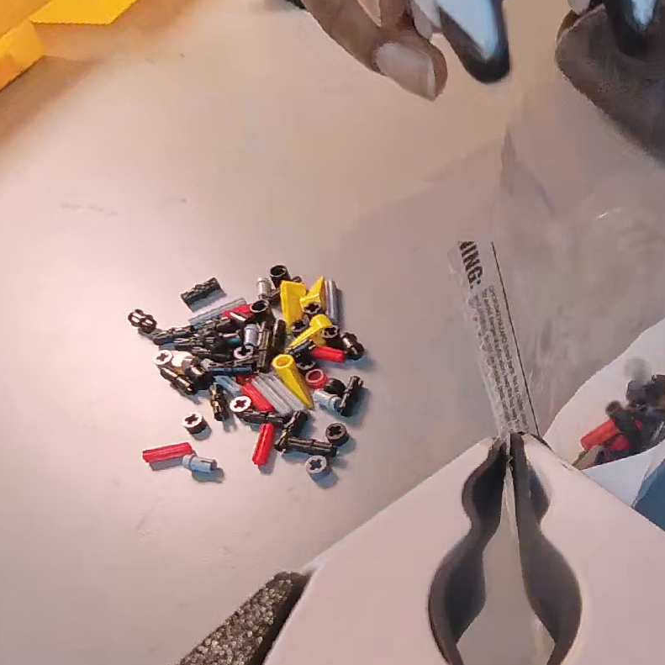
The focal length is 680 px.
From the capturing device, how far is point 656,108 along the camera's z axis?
15.3 cm

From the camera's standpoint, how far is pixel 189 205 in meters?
0.376

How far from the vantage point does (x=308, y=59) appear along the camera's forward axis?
465 millimetres

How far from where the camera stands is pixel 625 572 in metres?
0.084

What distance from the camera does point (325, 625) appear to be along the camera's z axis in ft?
0.276

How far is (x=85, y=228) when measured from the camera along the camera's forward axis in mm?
381

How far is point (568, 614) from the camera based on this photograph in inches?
3.49

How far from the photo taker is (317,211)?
1.143ft
